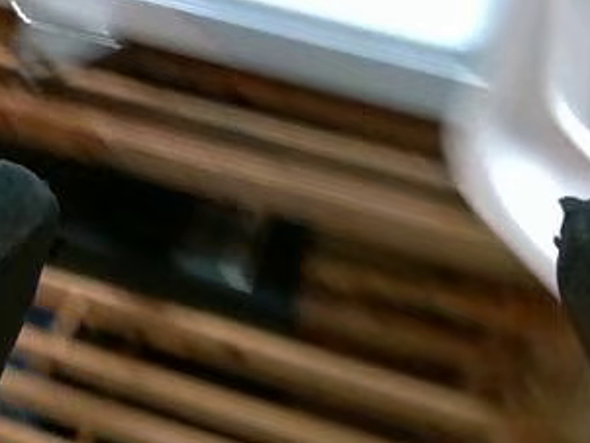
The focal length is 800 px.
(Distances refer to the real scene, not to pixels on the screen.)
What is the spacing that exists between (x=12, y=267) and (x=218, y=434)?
0.404 metres

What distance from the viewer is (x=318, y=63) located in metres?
0.324

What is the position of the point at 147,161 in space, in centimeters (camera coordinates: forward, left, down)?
(34.4, 6.5, -2.6)

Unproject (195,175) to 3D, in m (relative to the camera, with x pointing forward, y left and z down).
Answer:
(0.344, 0.044, -0.020)

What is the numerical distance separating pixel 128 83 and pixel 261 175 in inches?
2.91

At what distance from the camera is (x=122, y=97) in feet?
1.134

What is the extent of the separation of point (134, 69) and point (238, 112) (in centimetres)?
5.1

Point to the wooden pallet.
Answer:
(198, 442)

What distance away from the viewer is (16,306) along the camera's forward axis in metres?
0.091

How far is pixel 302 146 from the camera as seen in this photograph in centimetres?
34.4

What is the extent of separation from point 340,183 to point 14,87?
5.97 inches

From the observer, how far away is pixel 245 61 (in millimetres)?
332

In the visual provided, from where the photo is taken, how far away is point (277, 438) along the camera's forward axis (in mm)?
458

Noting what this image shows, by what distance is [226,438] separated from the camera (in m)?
0.471

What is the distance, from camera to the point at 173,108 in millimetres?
345
